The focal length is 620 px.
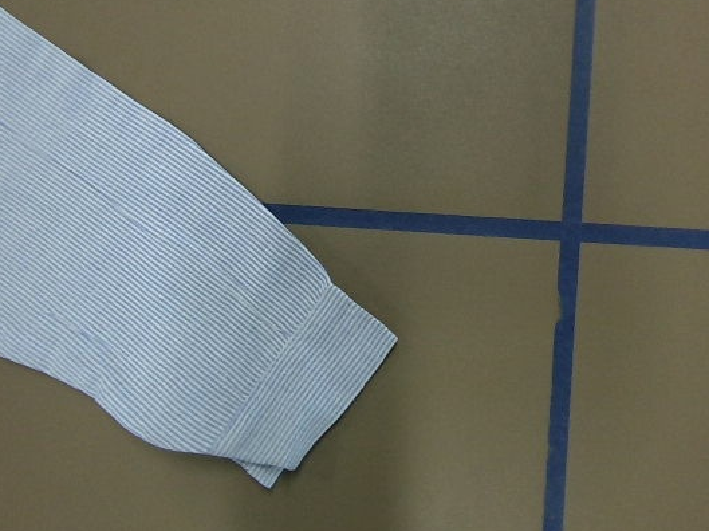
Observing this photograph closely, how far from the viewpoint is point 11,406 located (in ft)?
1.10

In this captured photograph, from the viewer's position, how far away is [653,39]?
0.31 meters

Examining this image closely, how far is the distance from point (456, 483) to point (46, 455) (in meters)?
0.22

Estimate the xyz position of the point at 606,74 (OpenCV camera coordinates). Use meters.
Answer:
(0.127, -0.097, 0.311)

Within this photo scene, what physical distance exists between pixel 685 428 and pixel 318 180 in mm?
222

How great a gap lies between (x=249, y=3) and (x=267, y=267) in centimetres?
14.1

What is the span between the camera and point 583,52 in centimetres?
31.3

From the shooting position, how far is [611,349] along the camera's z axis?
0.995ft

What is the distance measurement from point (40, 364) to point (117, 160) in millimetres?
115

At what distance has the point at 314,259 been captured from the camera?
318 millimetres

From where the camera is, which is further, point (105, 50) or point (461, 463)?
point (105, 50)

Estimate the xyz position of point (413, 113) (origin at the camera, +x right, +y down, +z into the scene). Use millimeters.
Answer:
(31, -79, 321)

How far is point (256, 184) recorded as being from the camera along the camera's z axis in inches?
12.94

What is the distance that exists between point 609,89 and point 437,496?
22.3 centimetres

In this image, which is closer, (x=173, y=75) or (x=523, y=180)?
(x=523, y=180)

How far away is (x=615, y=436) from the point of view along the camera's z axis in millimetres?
301

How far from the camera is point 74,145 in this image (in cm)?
34.1

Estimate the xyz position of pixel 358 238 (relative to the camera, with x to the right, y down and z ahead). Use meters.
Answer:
(0.002, -0.014, 0.321)

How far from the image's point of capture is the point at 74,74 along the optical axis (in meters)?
0.34

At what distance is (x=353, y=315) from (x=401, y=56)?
0.14 m
